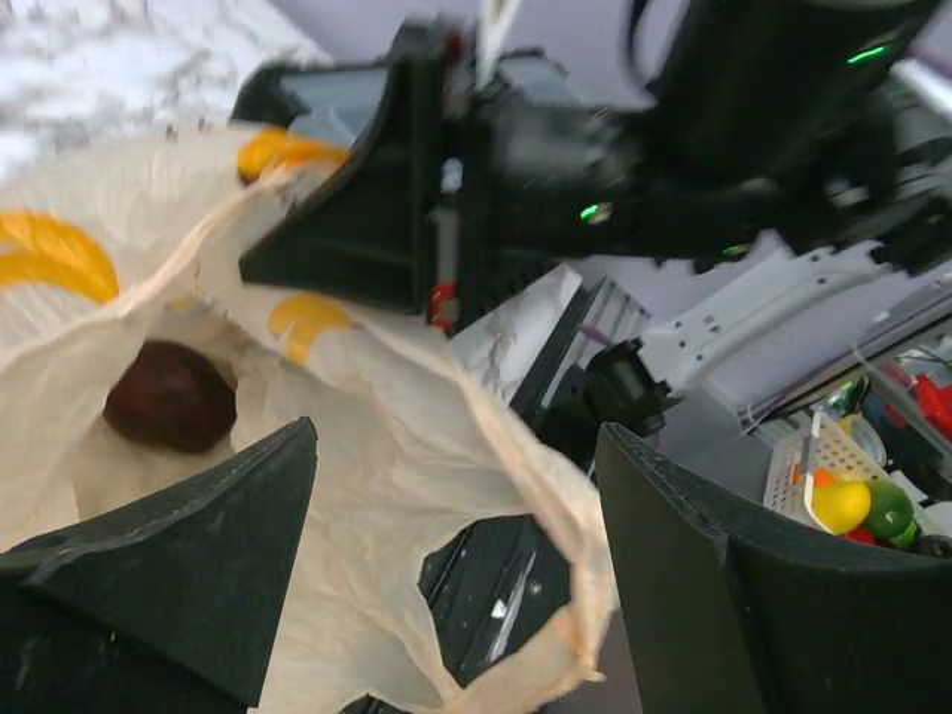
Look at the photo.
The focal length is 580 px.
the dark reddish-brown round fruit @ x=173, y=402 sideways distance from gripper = Left by 0.197 m
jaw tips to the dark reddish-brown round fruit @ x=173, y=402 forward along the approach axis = 0.146 m
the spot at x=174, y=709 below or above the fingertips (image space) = Below
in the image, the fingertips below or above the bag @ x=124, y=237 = Below
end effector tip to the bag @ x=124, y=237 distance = 0.124 m
